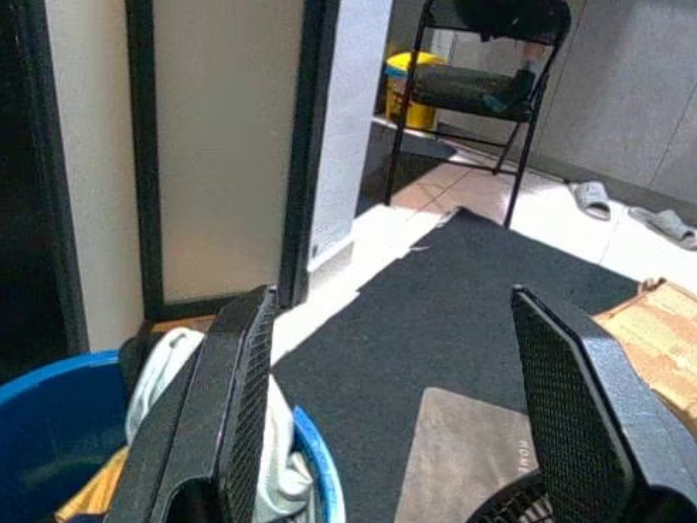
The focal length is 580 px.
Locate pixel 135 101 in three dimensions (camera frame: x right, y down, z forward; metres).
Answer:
(-0.358, -0.269, 0.942)

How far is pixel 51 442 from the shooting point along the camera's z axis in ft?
1.61

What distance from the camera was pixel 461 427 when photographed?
1135 millimetres

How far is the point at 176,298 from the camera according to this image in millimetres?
1202

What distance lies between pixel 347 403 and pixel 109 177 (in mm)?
612

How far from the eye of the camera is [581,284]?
5.306 ft

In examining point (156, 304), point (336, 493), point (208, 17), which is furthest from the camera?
point (156, 304)

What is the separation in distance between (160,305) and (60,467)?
693 mm

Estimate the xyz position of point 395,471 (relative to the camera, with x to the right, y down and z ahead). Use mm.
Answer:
(83, 369, 1033)

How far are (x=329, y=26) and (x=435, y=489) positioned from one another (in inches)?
33.44

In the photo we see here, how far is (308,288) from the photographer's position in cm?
138.1

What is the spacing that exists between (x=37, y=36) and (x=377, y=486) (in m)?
0.86

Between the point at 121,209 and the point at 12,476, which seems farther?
the point at 121,209

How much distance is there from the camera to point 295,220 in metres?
1.25

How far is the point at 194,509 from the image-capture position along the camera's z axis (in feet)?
0.22

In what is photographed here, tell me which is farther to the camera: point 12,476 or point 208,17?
point 208,17

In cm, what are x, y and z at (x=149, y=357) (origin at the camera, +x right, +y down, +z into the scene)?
(-16.3, 7.9, 47.0)

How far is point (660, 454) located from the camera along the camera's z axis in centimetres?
7.0

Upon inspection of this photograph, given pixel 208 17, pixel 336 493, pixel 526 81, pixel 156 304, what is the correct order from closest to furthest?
pixel 336 493, pixel 208 17, pixel 156 304, pixel 526 81

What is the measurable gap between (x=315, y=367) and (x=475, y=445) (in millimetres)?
351

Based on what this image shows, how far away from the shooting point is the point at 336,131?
3.975 ft

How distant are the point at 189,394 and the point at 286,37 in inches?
41.15
